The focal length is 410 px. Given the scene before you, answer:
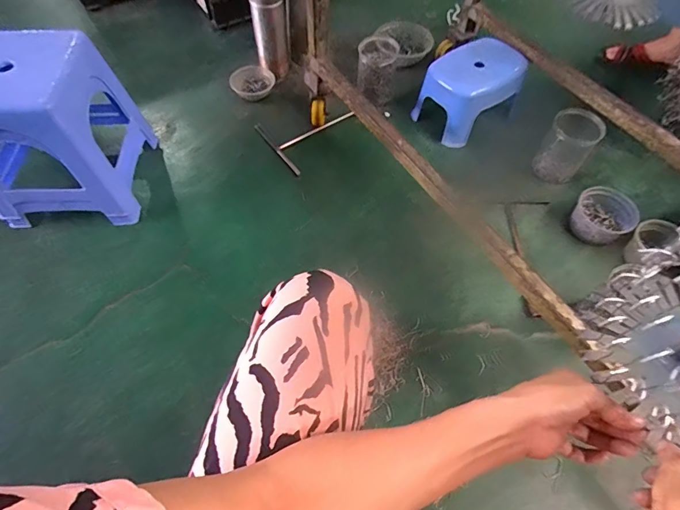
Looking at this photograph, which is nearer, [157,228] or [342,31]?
[157,228]

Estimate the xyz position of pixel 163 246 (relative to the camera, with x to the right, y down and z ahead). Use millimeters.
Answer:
(-368, -19, 855)

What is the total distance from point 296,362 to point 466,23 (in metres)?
1.146

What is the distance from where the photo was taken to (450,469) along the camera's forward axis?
0.333 metres

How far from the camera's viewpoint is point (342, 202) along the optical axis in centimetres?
93.8

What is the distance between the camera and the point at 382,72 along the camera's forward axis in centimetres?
106.2

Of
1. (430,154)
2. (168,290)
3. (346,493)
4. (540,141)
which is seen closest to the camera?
(346,493)

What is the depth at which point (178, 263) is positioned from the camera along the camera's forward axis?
0.830m

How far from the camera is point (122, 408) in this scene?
694mm

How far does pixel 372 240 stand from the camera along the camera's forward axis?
895 millimetres

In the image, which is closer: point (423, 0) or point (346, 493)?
point (346, 493)

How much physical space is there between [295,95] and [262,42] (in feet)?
0.547

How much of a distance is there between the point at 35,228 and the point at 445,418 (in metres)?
0.899

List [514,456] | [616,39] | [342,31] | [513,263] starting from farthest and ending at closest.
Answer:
[342,31] → [616,39] → [513,263] → [514,456]

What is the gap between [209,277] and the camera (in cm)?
82.4

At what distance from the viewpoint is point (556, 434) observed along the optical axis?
0.348m

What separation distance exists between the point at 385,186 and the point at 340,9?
93.9 centimetres

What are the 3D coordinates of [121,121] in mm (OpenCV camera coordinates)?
(-525, -321, 983)

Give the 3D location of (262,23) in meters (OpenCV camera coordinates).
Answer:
(-0.202, -0.597, 1.059)

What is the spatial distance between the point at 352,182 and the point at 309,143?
166 mm

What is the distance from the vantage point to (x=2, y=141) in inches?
28.07

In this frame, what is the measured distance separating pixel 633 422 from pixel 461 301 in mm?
461

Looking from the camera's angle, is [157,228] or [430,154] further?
[430,154]
